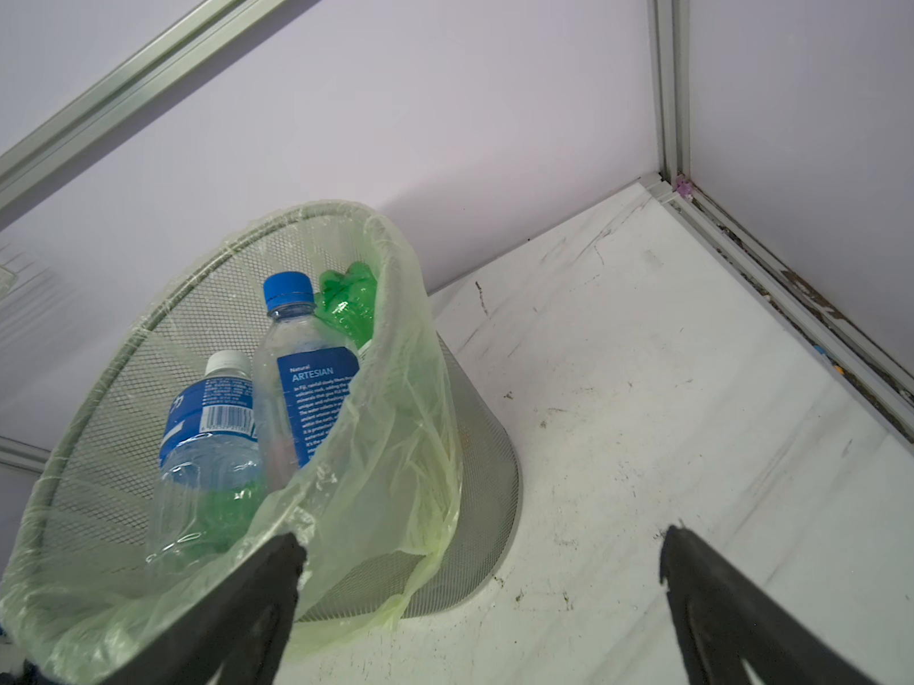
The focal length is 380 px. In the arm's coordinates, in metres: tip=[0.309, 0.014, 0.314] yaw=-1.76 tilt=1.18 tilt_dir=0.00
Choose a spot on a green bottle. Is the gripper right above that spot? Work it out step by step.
Green bottle: pixel (349, 297)
Spot straight below the gripper: (633, 633)
Error right in the image ≈ -0.142 m
Error up in the image ≈ 0.192 m
Image right, in the arm's axes = (cos(yaw), sin(yaw)) = (cos(-1.76), sin(-1.76)) = (-0.188, -0.982)
Image up, in the arm's axes = (-sin(yaw), cos(yaw)) = (0.982, -0.188)
Move = error right × image right + error up × image up = -0.142 × (-0.188, -0.982) + 0.192 × (0.982, -0.188) = (0.215, 0.103) m
Goal = tip + move = (0.309, 0.014) + (0.215, 0.103) = (0.524, 0.117) m
Length of the move = √(0.215² + 0.103²) = 0.238 m
Lined up (within 0.02 m)? 0.238 ≥ 0.02, so no
